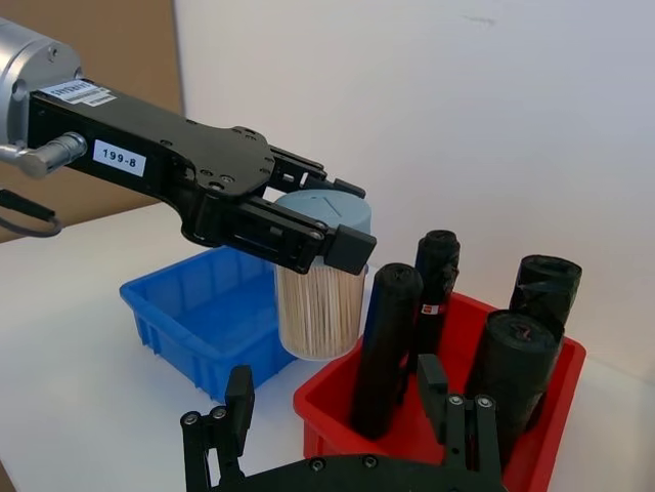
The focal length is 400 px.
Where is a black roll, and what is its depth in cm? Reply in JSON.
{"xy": [396, 284], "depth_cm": 29.3}
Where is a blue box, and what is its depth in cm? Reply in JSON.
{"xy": [206, 310], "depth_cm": 52.1}
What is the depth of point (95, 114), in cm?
15.7
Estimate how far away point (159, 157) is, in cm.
16.1
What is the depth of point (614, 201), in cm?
41.5
